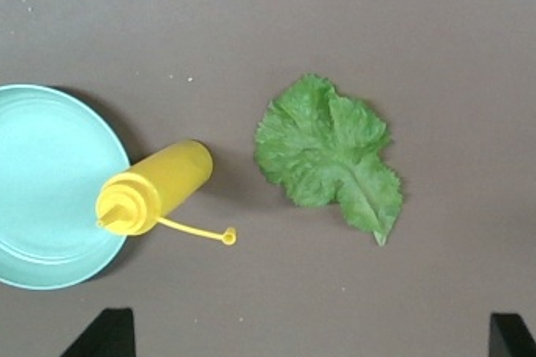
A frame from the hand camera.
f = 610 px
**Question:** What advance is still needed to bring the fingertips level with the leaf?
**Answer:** 39.2 cm

